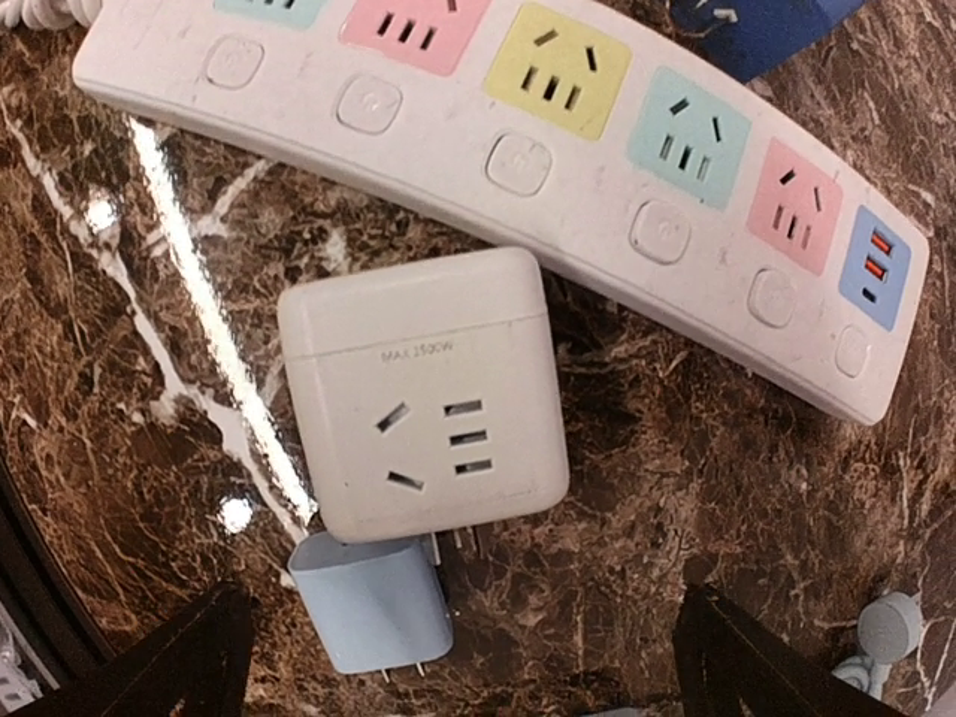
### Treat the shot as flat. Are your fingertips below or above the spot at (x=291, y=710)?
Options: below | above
above

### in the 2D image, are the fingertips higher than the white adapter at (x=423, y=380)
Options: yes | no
no

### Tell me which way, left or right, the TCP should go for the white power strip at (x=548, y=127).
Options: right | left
right

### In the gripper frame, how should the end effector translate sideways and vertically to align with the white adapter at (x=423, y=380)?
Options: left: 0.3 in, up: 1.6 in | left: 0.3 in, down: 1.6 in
left: 0.3 in, up: 1.6 in

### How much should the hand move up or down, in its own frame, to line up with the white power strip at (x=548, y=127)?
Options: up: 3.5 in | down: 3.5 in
up: 3.5 in

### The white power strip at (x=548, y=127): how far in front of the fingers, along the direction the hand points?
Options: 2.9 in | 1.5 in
2.9 in

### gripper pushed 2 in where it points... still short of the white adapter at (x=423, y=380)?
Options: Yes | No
No

